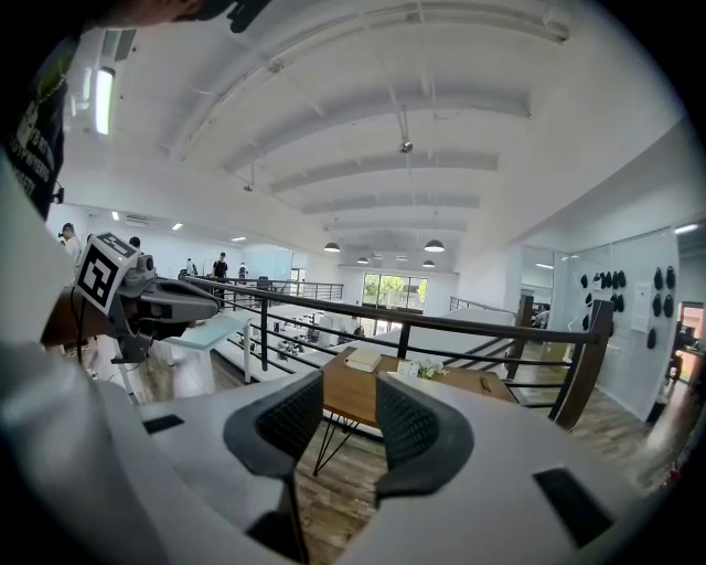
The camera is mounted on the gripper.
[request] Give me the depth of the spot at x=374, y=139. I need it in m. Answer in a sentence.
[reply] The distance between the lens and the spot at x=374, y=139 is 2.411 m.
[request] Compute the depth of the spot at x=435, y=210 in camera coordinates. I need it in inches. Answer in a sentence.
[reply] The spot at x=435, y=210 is at a depth of 172.1 in.
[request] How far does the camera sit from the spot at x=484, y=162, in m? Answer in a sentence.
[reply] Along the camera's viewing axis, the spot at x=484, y=162 is 2.253 m out.
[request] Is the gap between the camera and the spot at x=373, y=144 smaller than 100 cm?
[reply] nope
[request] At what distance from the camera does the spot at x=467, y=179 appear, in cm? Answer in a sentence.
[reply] The distance from the camera to the spot at x=467, y=179 is 293.0 cm.
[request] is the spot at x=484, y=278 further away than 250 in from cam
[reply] nope
